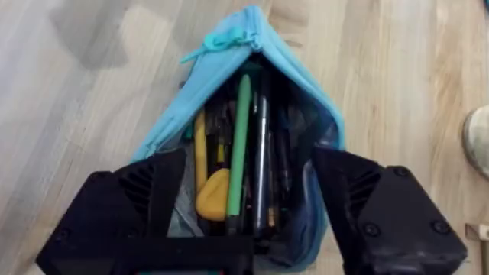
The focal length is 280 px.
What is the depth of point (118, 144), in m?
0.243
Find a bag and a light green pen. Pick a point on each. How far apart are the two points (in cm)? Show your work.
Bag: at (230, 46), depth ≈ 21.1 cm
Light green pen: at (243, 114), depth ≈ 22.4 cm
Gap across the image ≈ 5.2 cm
Depth gap = 22.4 − 21.1 = 1.3 cm
Distance = √(gap across the image² + depth gap²) = √(5.2² + 1.3²) = 5.4 cm
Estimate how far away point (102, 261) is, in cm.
10.2
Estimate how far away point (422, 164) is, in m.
0.320
